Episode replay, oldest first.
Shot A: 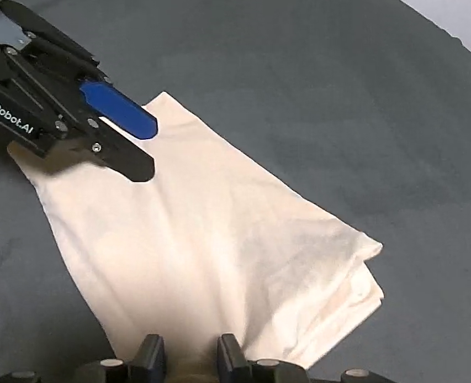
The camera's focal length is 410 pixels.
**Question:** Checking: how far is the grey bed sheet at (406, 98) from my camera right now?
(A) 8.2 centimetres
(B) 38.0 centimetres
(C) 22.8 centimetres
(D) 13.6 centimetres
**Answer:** B

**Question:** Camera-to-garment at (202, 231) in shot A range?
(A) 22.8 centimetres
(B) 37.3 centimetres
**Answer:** A

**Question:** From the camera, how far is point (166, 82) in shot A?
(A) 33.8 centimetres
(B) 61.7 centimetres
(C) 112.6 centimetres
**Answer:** A

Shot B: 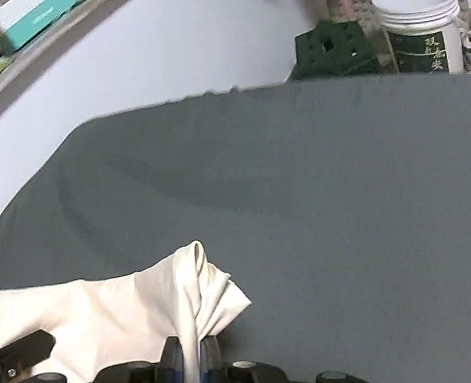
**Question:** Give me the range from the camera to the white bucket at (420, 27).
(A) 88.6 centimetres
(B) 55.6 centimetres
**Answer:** A

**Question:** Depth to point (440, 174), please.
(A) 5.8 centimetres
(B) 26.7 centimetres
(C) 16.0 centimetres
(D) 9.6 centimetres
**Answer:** B

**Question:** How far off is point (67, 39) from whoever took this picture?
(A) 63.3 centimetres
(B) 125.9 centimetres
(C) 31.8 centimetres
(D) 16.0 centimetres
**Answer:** A

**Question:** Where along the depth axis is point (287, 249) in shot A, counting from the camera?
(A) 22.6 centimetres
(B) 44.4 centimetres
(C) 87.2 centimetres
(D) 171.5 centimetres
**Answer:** A

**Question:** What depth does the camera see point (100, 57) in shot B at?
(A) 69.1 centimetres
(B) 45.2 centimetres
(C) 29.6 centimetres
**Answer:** A

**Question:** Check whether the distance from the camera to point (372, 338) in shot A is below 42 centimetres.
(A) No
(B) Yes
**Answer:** B

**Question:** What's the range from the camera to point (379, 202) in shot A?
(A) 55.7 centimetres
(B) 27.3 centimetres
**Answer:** B

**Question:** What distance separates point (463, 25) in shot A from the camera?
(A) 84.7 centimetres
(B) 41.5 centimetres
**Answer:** A

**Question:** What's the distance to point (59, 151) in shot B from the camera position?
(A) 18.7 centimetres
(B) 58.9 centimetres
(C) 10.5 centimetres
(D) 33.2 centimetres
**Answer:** B

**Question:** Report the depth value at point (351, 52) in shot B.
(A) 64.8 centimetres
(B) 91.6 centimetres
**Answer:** B

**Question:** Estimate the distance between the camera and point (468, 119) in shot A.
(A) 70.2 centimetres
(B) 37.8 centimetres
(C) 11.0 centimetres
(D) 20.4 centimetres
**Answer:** B

